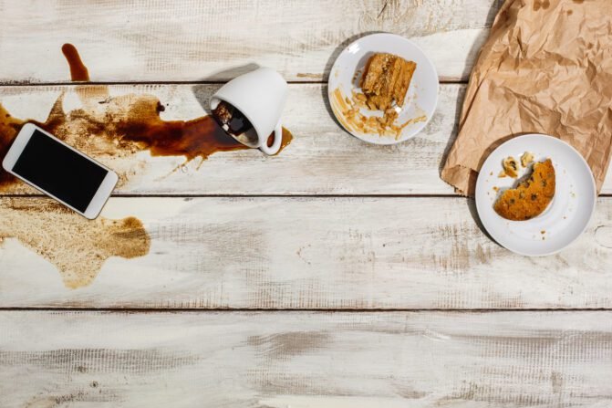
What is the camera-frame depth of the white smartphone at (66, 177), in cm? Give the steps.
Opposite edges: (11, 142), (108, 200)
Actual size parallel to the image plane ≈ 21.1 cm
Apparent size = sqrt((108 - 11)^2 + (200 - 142)^2) = 113 px
Focal length ≈ 490 px
Depth = focal length * actual size / apparent size = 490 * 21.1 / 113 = 91.5 cm
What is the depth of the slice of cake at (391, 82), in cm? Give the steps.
Opposite edges: (391, 53), (372, 109)
Actual size parallel to the image plane ≈ 10.6 cm
Apparent size = sqrt((391 - 372)^2 + (109 - 53)^2) = 59 px
Depth = focal length * actual size / apparent size = 490 * 10.6 / 59 = 88.0 cm
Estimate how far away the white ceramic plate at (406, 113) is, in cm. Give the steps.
Opposite edges: (383, 32), (383, 145)
Actual size parallel to the image plane ≈ 20.6 cm
Apparent size = 145 - 32 = 113 px
Depth = focal length * actual size / apparent size = 490 * 20.6 / 113 = 89.3 cm
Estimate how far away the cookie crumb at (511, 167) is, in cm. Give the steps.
Opposite edges: (511, 156), (511, 177)
Actual size parallel to the image plane ≈ 3.9 cm
Apparent size = 177 - 156 = 21 px
Depth = focal length * actual size / apparent size = 490 * 3.9 / 21 = 91.0 cm
